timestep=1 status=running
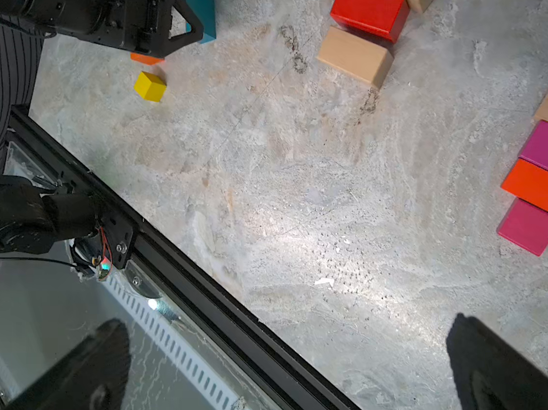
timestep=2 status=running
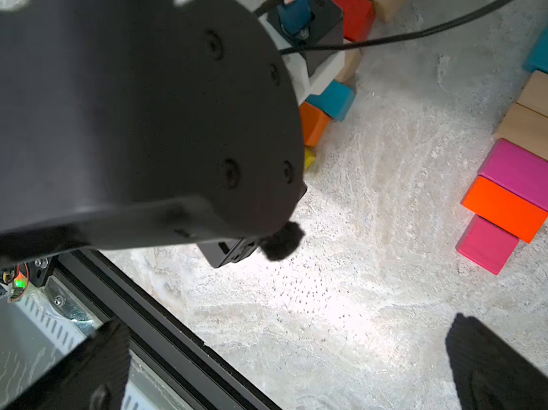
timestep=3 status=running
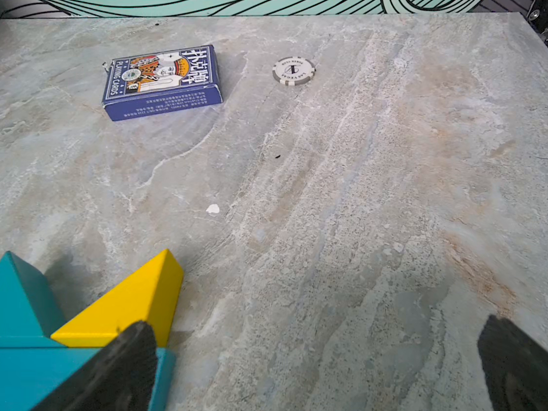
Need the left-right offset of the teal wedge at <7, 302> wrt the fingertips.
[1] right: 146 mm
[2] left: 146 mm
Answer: 2
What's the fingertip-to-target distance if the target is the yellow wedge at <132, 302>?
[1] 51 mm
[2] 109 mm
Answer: 2
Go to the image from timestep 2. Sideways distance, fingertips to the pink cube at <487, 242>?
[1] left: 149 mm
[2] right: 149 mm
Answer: 2
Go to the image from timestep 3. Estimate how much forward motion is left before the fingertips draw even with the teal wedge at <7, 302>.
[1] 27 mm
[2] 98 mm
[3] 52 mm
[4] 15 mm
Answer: 3
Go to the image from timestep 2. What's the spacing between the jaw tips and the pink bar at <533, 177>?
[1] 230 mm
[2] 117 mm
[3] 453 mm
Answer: 1
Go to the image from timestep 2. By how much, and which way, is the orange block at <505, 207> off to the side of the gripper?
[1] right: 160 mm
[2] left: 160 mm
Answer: 1
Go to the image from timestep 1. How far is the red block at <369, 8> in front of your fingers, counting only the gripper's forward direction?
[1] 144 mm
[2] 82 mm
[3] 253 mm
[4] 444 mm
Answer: 3
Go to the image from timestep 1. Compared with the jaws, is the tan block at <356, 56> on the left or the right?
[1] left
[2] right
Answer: 2
